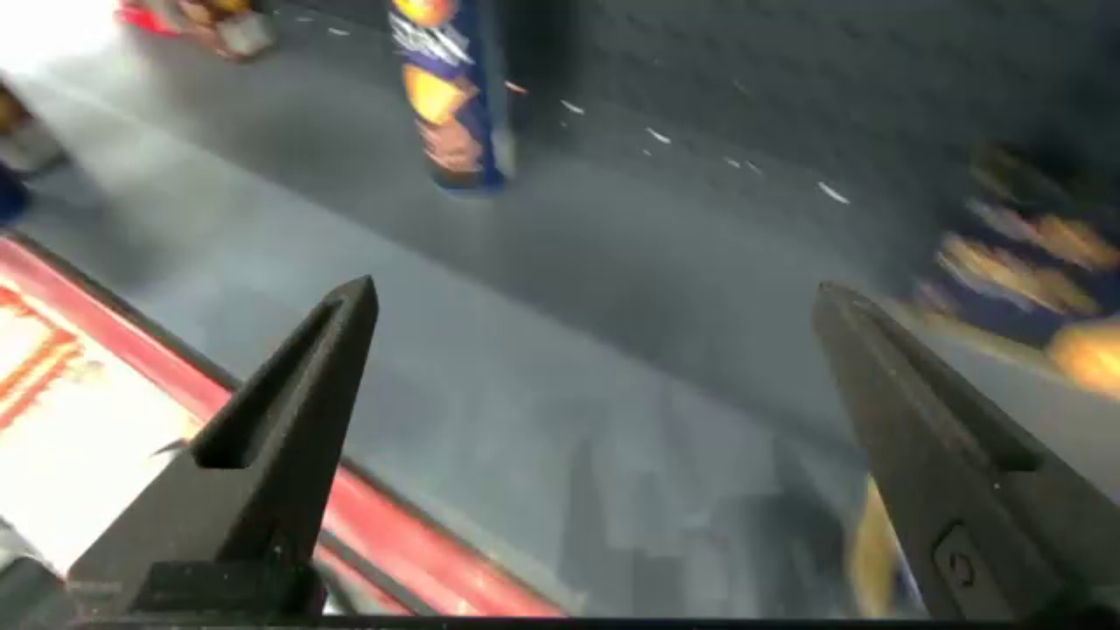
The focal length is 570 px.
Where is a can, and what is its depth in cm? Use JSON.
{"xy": [445, 28], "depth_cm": 32.6}
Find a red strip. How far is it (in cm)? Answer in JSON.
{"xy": [452, 578], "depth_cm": 28.5}
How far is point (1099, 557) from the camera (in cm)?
6.4
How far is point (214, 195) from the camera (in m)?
0.43
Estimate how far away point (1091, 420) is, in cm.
31.6
